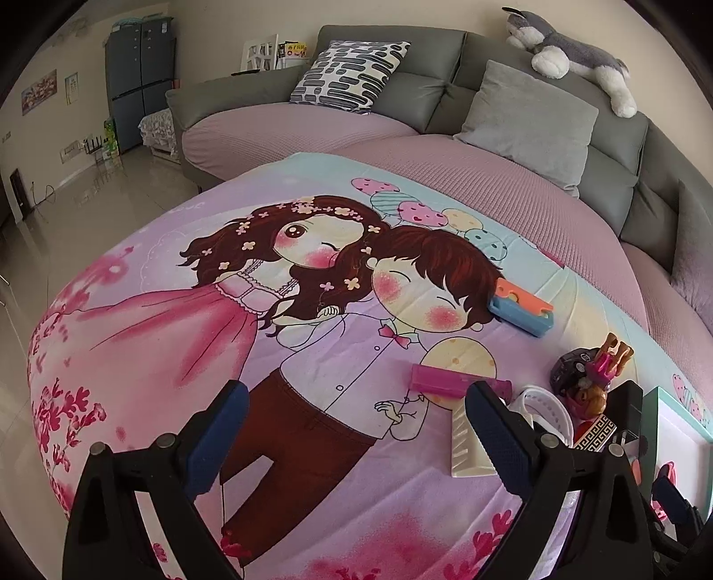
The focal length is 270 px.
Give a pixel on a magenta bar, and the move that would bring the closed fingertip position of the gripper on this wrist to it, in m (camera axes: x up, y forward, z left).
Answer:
(450, 384), offset (-0.019, 0.046, -0.066)

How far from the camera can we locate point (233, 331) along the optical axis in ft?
0.618

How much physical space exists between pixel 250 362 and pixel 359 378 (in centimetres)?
7.5

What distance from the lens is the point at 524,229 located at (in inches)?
14.19

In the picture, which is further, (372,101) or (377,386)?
(372,101)

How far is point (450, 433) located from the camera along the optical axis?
159 millimetres

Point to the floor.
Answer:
(67, 223)

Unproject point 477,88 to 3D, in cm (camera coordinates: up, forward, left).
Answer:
(78.8, 67.4, -44.0)

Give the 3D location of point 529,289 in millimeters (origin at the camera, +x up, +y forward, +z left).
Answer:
(19, 252, -188)

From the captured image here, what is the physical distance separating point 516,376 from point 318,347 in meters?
0.159

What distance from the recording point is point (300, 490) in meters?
0.127

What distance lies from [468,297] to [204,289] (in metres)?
0.235

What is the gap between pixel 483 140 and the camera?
597 mm

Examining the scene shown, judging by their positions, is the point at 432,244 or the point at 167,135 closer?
the point at 432,244

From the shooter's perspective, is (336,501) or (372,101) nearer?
(336,501)

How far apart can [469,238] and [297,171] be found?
25.6cm

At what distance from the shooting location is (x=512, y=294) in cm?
22.2

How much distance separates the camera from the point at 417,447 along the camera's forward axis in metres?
0.152

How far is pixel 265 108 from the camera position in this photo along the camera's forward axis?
2.562 ft
